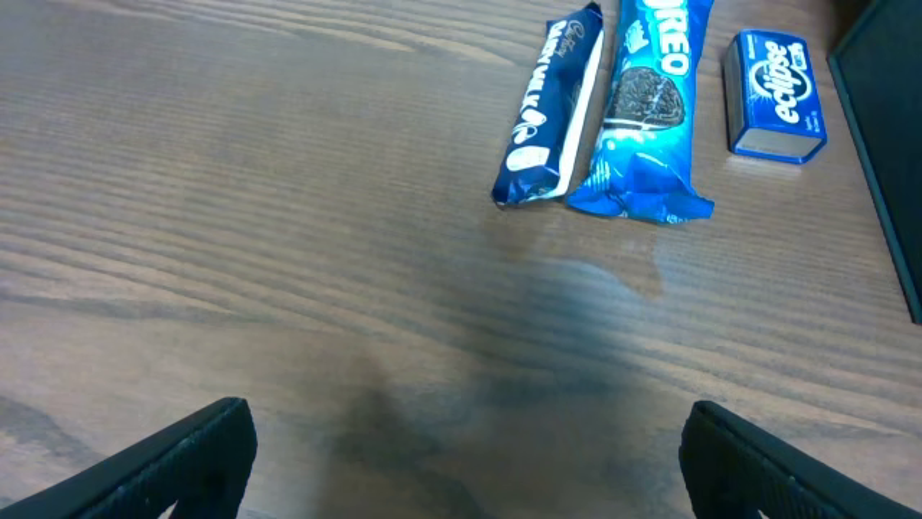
aim check on the blue packet at pixel (536, 170), tolerance 0.02 m
(A) Yes
(B) No
B

What forward advance puts the fingertips level with the blue packet at pixel (536, 170)?
(A) 0.133 m
(B) 0.082 m
A

